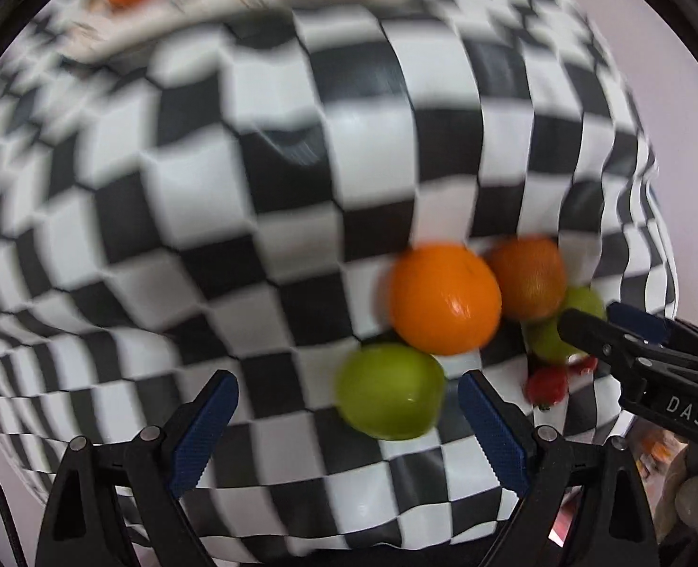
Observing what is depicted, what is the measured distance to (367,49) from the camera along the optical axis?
0.094 m

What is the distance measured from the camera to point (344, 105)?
0.312 feet

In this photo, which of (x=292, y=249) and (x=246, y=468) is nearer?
(x=292, y=249)

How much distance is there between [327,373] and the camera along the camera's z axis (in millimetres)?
154

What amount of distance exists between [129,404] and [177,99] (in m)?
0.172

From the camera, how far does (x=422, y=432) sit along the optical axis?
0.136 m

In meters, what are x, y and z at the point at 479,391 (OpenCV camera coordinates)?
(0.046, 0.038, 0.090)

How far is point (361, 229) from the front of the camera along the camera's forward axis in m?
0.121

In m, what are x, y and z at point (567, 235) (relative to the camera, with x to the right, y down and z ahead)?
(0.136, -0.031, 0.142)

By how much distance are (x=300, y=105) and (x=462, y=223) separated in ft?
0.300

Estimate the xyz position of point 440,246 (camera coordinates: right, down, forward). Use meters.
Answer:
(0.045, -0.019, 0.137)

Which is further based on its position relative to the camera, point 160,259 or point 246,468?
point 246,468

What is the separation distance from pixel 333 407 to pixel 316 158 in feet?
0.418

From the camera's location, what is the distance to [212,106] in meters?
0.088

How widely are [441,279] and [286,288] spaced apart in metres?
0.073

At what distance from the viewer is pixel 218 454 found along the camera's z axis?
5.52 inches

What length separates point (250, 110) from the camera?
90 mm

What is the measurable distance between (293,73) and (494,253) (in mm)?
137

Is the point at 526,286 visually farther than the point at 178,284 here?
Yes

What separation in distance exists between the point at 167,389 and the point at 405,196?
0.165 metres

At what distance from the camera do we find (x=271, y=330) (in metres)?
0.147
